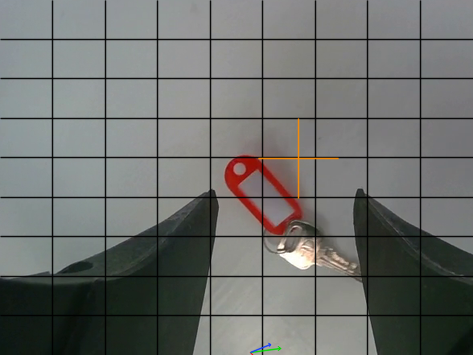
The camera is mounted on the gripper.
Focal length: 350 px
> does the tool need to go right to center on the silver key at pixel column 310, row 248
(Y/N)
Y
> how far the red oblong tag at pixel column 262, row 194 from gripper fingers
Around 0.035 m, I'd say.
